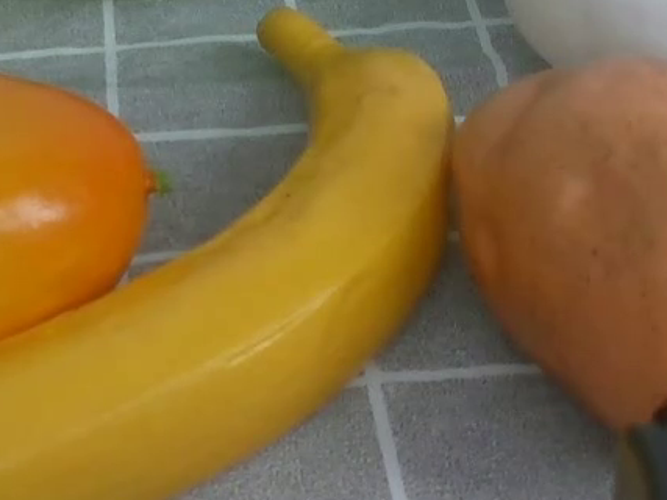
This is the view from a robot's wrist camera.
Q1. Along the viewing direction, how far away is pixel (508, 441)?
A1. About 10.7in.

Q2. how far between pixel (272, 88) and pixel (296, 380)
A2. About 4.5in.

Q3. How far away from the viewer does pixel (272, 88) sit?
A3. About 13.7in.

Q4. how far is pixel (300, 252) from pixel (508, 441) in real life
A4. About 2.1in.

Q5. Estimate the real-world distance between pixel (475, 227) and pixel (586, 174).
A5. About 1.2in.

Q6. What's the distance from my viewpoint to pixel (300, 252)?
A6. About 10.1in.

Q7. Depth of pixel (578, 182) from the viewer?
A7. About 9.6in.

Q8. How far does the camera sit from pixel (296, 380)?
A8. About 9.9in.

